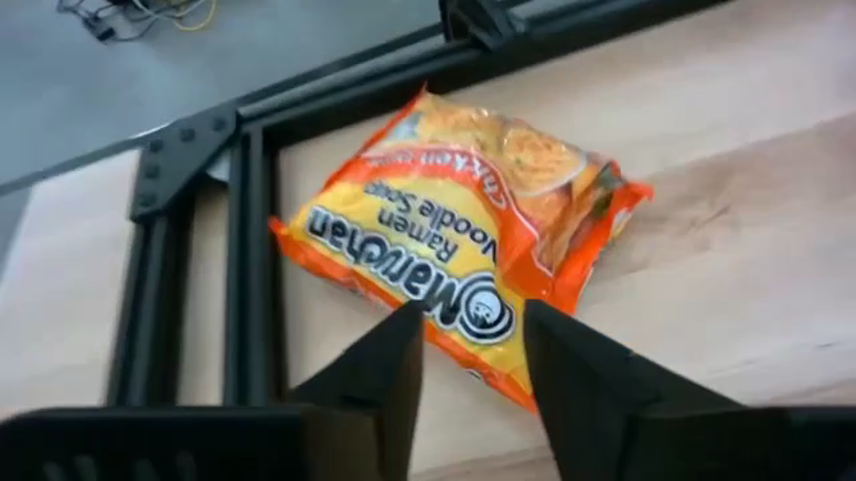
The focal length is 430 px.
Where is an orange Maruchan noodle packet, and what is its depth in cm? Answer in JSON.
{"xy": [464, 218], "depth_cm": 17.6}
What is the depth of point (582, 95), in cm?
25.7
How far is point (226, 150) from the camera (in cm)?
25.3
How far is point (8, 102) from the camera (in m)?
1.859
